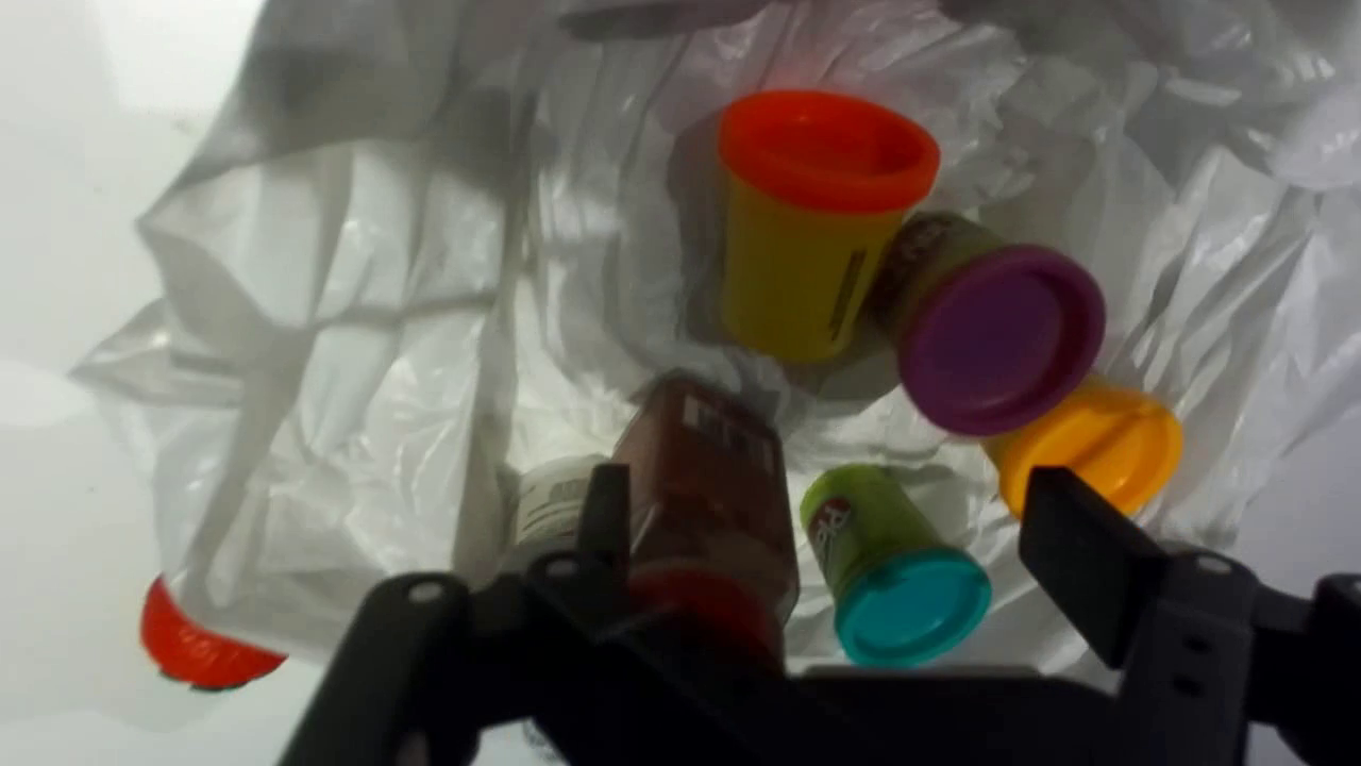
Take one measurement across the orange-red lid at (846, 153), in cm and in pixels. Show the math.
Physical span: about 5.0 cm
Endpoints: (719, 140), (939, 163)
Span in the image = sqrt((939 - 719)^2 + (163 - 140)^2) = 221 px
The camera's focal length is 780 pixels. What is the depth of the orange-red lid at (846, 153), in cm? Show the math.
Depth = focal length * physical span / span in the image = 780 * 5.0 / 221 = 17.6 cm
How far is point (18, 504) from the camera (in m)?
0.235
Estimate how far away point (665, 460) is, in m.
0.197
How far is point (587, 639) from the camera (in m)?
0.097
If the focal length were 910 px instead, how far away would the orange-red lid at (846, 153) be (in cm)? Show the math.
Depth = focal length * physical span / span in the image = 910 * 5.0 / 221 = 20.6 cm
